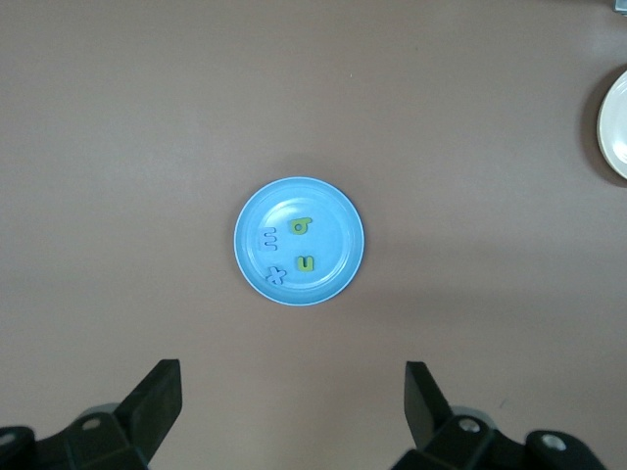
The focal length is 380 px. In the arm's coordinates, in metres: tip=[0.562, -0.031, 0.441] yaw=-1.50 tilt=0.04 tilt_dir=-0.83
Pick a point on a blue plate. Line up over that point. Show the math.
Blue plate: at (299, 230)
Going straight down, the gripper lands at: (302, 260)
Offset right in the picture ≈ -0.003 m
Offset up in the picture ≈ 0.047 m
Picture right, in the arm's axes = (cos(yaw), sin(yaw)) = (cos(-1.50), sin(-1.50)) = (0.071, -0.997)
Picture up, in the arm's axes = (-sin(yaw), cos(yaw)) = (0.997, 0.071)
Move = offset right * picture right + offset up * picture up = -0.003 * (0.071, -0.997) + 0.047 * (0.997, 0.071) = (0.047, 0.006) m
New position = tip + move = (0.562, -0.031) + (0.047, 0.006) = (0.609, -0.025) m
Distance to move = sqrt(0.047^2 + 0.006^2) = 0.047 m
Lined up already (within 0.02 m)? 0.047 >= 0.02, so no
